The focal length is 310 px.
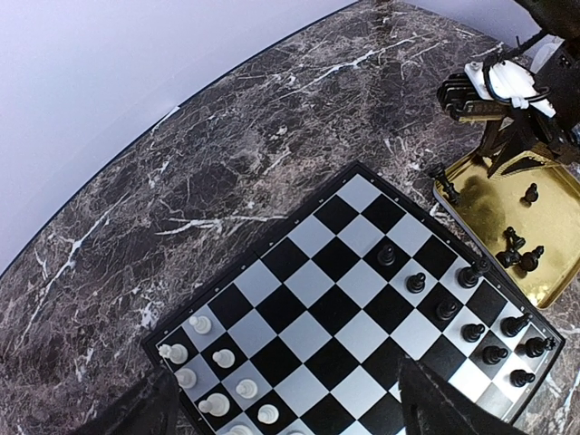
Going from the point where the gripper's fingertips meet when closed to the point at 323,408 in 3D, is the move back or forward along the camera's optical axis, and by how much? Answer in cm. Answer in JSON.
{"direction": "forward", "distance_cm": 11.5}

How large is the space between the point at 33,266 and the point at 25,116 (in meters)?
0.213

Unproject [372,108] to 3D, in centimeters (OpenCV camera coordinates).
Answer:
(11.5, -14.0, 36.9)

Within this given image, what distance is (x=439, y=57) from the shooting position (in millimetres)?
404

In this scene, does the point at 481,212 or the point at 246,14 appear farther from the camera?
the point at 246,14

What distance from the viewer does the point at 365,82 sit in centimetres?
39.6

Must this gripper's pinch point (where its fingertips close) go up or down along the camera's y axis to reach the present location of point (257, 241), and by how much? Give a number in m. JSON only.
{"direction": "up", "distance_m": 0.031}

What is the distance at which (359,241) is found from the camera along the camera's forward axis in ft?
0.884

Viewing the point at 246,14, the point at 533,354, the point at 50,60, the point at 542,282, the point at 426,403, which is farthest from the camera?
the point at 246,14

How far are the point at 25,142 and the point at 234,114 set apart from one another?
0.996 feet

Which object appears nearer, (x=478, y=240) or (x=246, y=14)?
(x=478, y=240)

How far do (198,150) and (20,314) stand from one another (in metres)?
0.349

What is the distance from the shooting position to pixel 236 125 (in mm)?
394

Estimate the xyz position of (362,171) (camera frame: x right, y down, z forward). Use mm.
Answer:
(81, -47, 306)

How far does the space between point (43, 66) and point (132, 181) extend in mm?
205

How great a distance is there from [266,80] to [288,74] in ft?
0.110

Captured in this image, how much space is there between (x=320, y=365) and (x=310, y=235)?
11.5cm

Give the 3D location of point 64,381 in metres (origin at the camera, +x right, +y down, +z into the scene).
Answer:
(-0.249, 0.186, 0.261)

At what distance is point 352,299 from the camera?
0.246 metres

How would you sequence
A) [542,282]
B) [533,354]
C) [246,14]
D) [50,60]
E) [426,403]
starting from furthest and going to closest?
[246,14], [50,60], [542,282], [533,354], [426,403]

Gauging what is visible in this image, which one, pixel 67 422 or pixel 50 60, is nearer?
pixel 67 422

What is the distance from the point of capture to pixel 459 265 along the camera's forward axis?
240 millimetres

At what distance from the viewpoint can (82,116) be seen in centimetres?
36.4

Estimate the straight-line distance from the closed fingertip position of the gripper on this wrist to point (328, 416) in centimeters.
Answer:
15.1

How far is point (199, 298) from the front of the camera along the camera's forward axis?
271 mm

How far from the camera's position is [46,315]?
30.6 cm

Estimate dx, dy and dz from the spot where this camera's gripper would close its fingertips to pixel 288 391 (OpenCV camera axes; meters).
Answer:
(0.002, 0.082, 0.126)
